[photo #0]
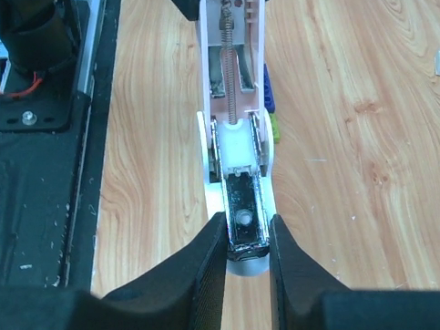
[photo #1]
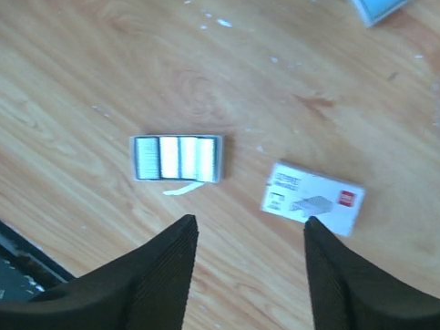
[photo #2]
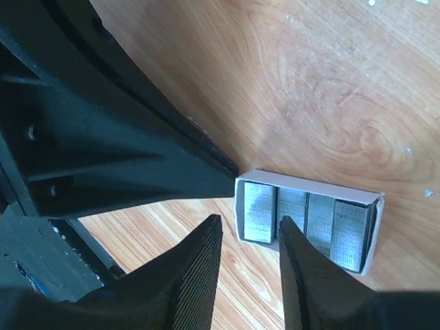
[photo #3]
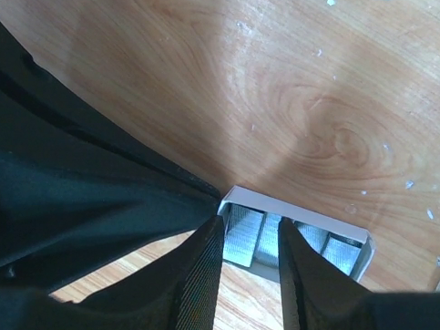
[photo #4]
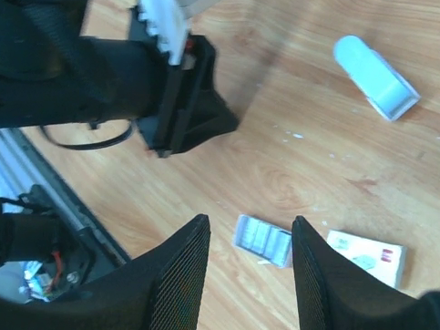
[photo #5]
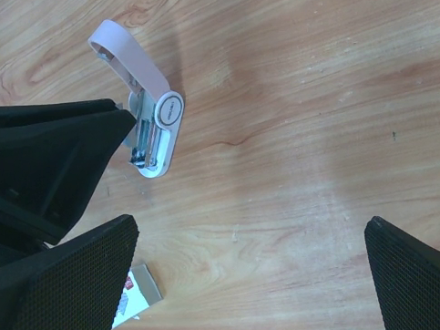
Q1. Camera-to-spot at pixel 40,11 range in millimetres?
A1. 359

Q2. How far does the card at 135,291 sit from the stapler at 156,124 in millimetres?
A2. 124

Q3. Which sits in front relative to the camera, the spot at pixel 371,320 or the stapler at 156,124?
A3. spot at pixel 371,320

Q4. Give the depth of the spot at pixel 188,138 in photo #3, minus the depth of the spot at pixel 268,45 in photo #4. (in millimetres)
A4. -220

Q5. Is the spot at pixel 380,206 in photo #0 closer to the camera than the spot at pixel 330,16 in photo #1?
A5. no

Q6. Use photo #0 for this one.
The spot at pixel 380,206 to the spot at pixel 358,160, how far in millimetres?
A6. 54

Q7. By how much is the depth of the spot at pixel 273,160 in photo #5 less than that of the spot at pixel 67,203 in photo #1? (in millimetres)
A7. 53

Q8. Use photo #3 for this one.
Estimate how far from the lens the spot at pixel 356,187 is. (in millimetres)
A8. 141

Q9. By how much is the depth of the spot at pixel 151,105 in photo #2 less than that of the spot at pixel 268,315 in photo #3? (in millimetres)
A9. 31

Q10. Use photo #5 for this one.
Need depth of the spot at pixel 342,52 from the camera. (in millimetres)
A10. 214

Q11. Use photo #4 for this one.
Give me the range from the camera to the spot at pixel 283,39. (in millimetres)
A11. 365

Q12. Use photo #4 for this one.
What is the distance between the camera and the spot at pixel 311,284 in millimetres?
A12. 88

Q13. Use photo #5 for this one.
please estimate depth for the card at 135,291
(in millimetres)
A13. 295

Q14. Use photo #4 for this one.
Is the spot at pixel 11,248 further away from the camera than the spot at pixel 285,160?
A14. yes

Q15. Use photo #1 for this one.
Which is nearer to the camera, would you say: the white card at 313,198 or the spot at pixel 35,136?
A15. white card at 313,198

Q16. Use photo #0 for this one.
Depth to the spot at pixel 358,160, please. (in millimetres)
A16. 394

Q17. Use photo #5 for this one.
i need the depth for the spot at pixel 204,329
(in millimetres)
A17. 282

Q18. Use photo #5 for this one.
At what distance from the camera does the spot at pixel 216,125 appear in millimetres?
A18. 264

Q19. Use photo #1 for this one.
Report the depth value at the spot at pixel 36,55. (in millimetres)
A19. 283

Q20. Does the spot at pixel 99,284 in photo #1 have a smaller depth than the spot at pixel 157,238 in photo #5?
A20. yes

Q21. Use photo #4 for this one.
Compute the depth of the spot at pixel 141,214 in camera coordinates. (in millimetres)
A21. 462

